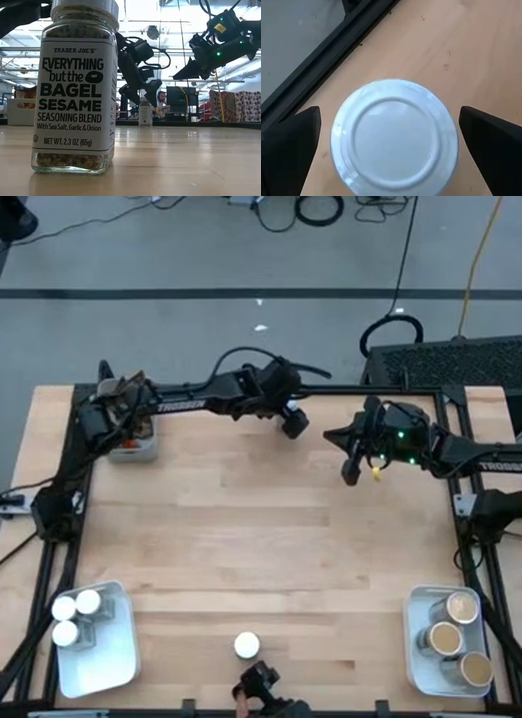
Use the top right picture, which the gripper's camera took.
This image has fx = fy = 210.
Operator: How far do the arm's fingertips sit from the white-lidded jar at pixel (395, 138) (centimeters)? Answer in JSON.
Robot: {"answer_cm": 3.9}
